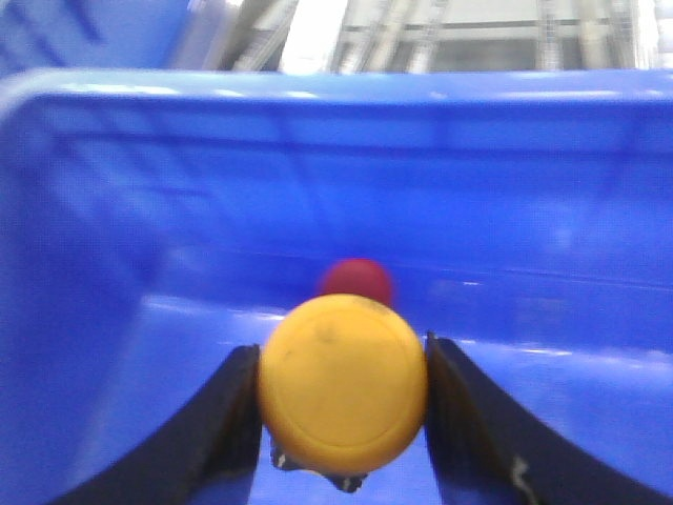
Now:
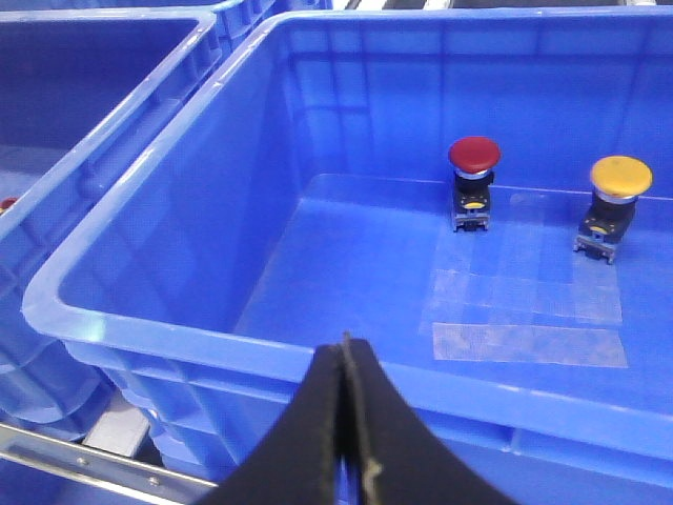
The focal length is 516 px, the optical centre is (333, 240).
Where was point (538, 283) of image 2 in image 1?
hidden
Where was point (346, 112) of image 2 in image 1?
[176, 193]
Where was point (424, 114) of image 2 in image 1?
[290, 200]
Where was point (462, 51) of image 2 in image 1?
[319, 139]
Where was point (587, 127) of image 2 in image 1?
[534, 224]
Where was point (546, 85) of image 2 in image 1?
[464, 181]
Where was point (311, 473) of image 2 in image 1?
on the gripper
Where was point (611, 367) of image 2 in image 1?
out of view
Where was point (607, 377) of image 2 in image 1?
out of view
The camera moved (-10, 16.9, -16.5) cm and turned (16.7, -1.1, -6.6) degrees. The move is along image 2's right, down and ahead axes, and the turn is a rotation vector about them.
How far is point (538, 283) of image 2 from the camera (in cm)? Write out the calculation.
Same point in image 1: hidden, so can't triangulate
Depth by eye ~ 40.4 cm
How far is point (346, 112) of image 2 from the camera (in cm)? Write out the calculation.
Same point in image 1: (176, 193)
Lens distortion: small
Without the rotation = (176, 193) rotated by (-16.7, 1.1, 6.6) degrees = (183, 327)
Shift in y = 327 - 112 = 215 px
Pixels from centre = 327 - 240 = 87 px
Depth = (focal length * move down - pixels from centre * move ahead) / shift = (516 * 16.9 - 87 * (-16.5)) / 215 = (8720.4 - (-1435.5)) / 215 = 10155.9 / 215 = 47.2 cm
